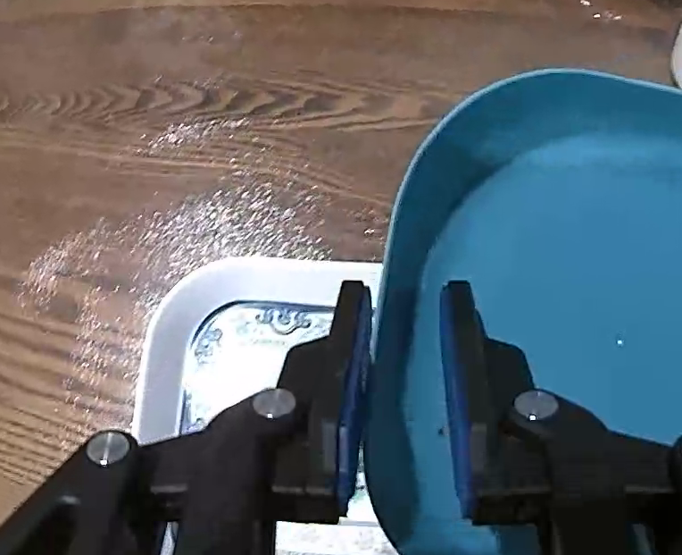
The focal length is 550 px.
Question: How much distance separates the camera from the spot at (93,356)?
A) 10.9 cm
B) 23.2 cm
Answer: B

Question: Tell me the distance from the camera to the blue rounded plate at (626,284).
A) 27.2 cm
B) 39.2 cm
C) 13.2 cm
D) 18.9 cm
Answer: C

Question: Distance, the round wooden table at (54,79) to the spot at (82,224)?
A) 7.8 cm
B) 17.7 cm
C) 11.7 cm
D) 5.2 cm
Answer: C

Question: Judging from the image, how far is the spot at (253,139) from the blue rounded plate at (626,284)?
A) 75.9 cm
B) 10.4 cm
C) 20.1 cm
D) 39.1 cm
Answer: C

